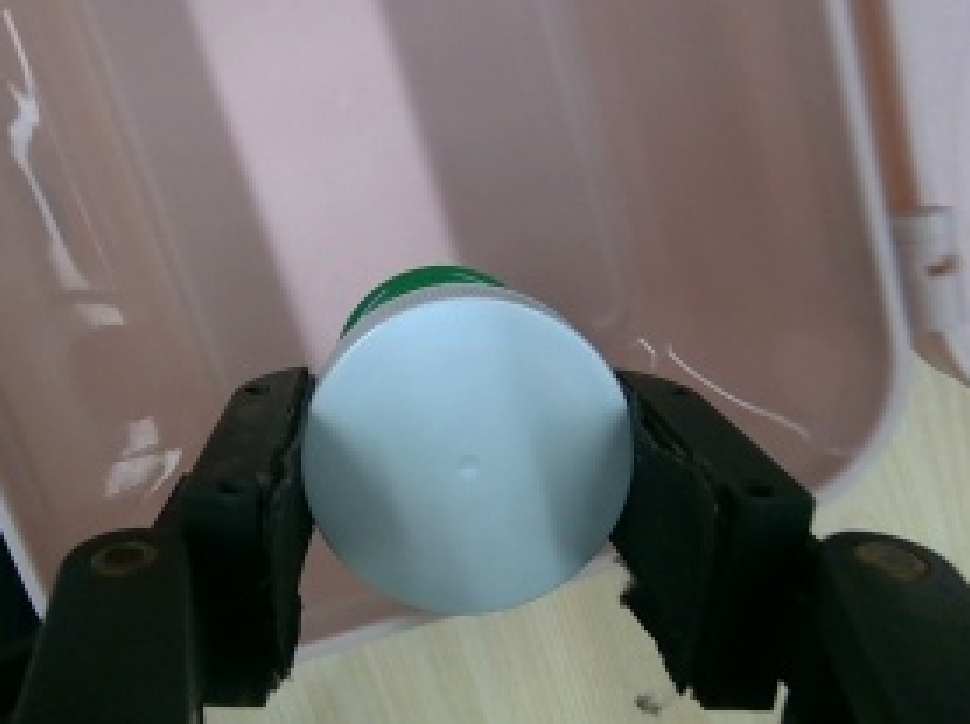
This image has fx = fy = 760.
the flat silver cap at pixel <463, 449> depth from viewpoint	8.9 cm
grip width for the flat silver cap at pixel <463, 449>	3.9 cm
